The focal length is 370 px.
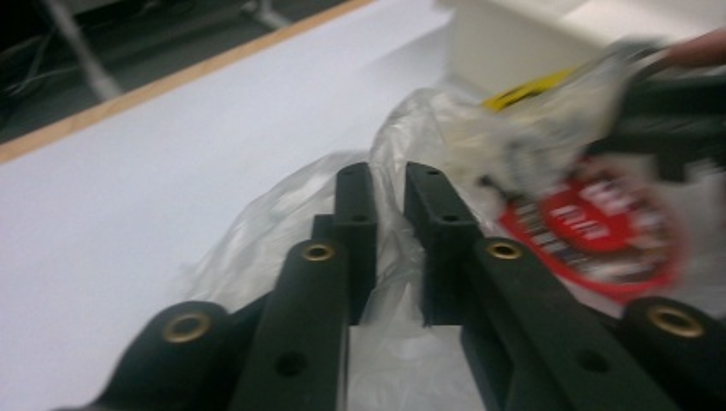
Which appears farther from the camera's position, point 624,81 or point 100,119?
point 100,119

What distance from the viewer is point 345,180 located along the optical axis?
10.5 centimetres

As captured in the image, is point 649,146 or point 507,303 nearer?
point 507,303

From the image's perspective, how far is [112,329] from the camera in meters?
0.183

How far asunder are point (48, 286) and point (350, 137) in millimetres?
201

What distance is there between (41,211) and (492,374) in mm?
275

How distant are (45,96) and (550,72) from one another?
175.3cm

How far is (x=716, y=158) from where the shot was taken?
155mm

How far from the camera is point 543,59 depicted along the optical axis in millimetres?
246

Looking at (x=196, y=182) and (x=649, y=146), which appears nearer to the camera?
(x=649, y=146)

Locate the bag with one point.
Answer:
(283,225)

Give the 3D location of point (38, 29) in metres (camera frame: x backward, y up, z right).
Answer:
(-1.482, 0.706, -1.301)

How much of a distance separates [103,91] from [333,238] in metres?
1.643

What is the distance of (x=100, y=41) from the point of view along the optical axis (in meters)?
1.665

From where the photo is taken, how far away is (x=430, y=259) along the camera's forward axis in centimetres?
8.4

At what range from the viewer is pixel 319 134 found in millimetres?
279

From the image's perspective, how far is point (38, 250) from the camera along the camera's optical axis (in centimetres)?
21.0

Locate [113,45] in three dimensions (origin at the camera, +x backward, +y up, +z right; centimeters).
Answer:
(-165.5, 72.2, -112.0)
